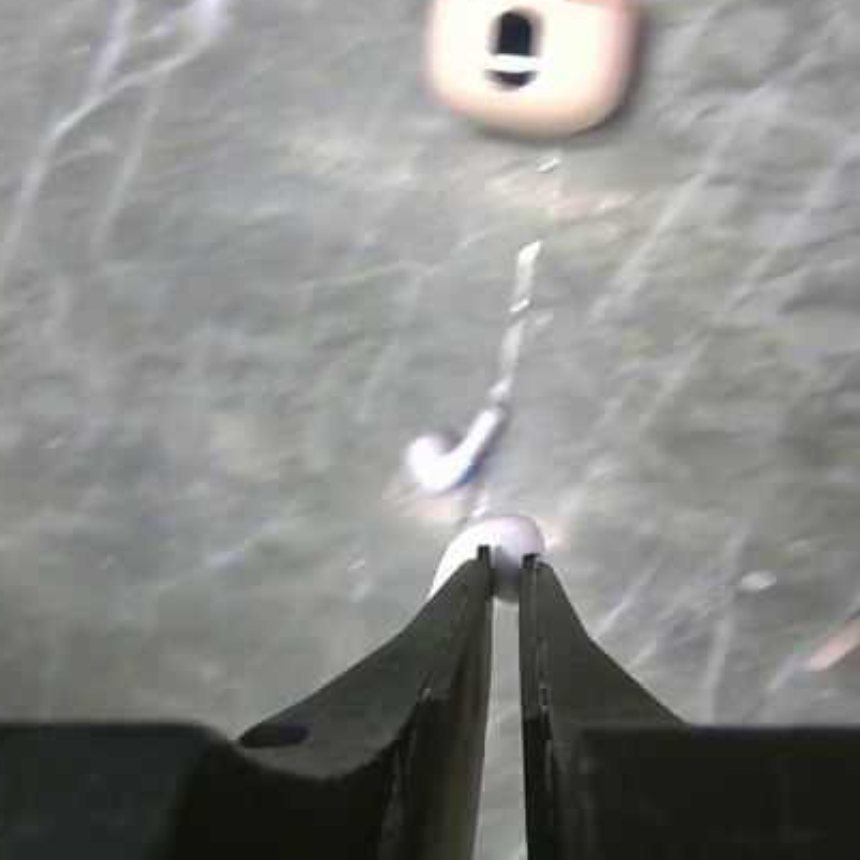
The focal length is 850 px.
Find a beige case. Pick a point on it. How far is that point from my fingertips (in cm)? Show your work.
Where the fingertips would meet: at (504, 582), depth ≈ 14.9 cm
Beige case: at (530, 43), depth ≈ 21.2 cm
Forward = object depth - fingertip depth = 21.2 - 14.9 = 6.3 cm
Right of the fingertips ≈ 0.4 cm
Down from the fingertips ≈ -12.8 cm
Distance = sqrt(forward^2 + right^2 + down^2) = sqrt(6.3^2 + 0.4^2 + (-12.8)^2) = 14.3 cm
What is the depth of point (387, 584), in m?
0.267
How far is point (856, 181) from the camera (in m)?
0.222
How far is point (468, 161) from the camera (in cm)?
24.2
